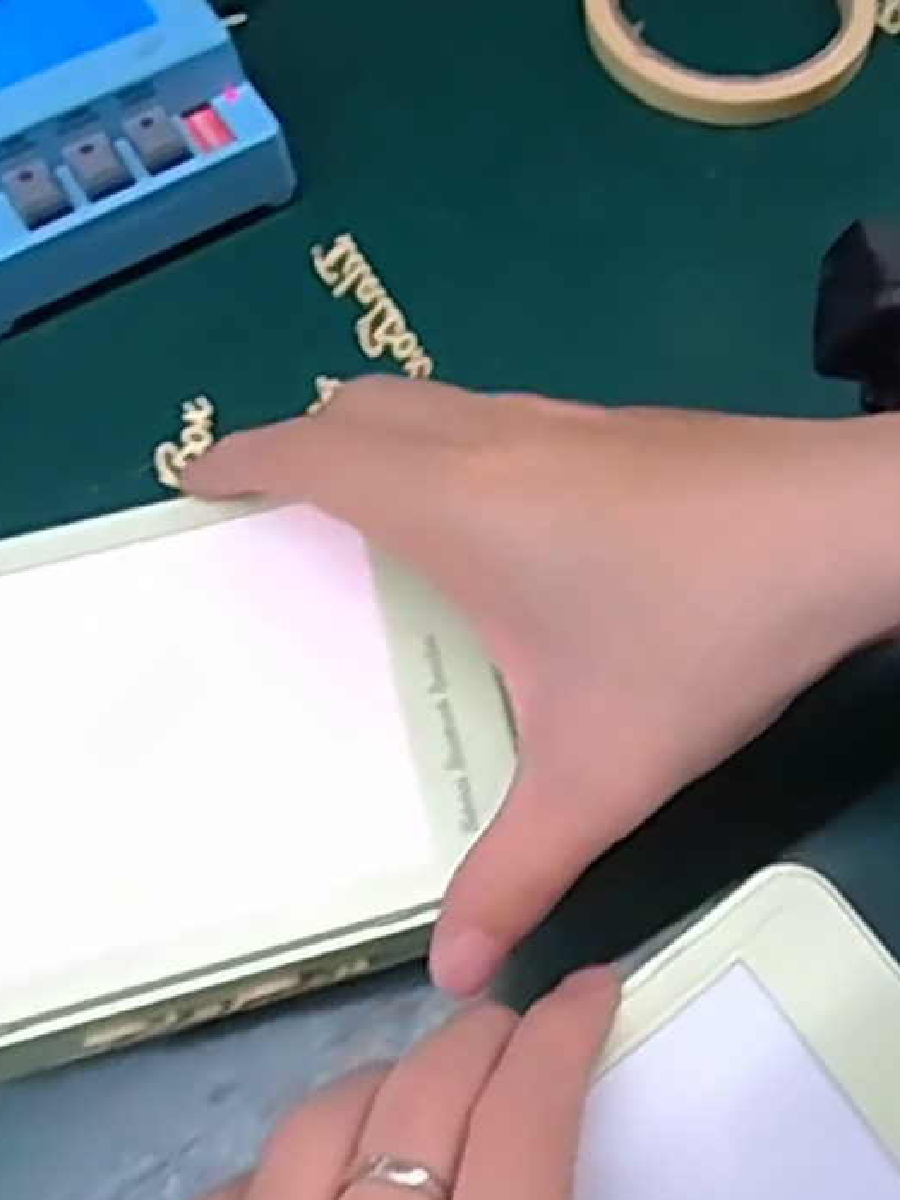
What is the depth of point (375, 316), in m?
0.358
